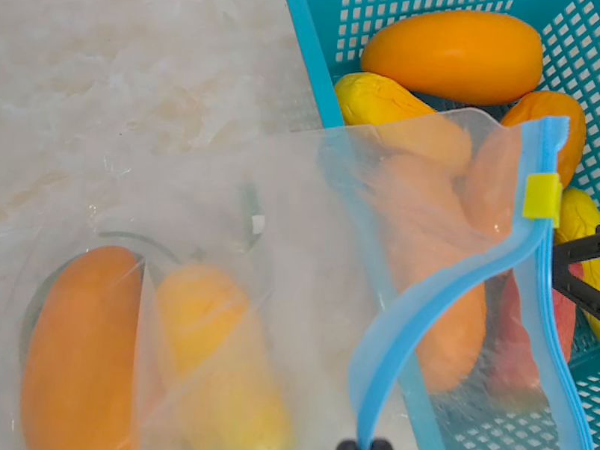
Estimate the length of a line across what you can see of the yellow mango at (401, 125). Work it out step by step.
Actual size ≈ 4.3 cm
Opposite edges: (389, 147), (417, 97)
Size in pixels = √((417 − 389)² + (147 − 97)²) = 57 px
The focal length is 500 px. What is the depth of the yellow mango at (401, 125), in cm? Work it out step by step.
Distance from the camera = focal length × actual size ÷ size in pixels = 500 × 4.3 ÷ 57 = 37.7 cm
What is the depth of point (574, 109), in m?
0.40
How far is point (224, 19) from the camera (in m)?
0.43
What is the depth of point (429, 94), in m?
0.40
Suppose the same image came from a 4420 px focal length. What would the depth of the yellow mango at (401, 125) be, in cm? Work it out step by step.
Distance from the camera = focal length × actual size ÷ size in pixels = 4420 × 4.3 ÷ 57 = 333.4 cm
